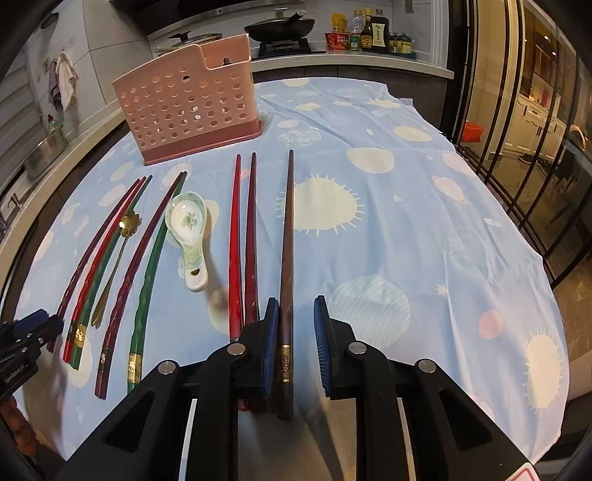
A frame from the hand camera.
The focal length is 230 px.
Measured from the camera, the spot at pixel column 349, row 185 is 19.3 centimeters away.
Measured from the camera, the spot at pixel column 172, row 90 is 19.5 centimeters away.
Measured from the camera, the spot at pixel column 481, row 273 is 12.7 centimeters away.
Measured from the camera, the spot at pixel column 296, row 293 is 13.4 centimeters away.
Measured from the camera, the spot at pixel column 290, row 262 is 14.8 centimeters away.
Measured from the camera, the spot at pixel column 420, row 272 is 13.4 centimeters away.
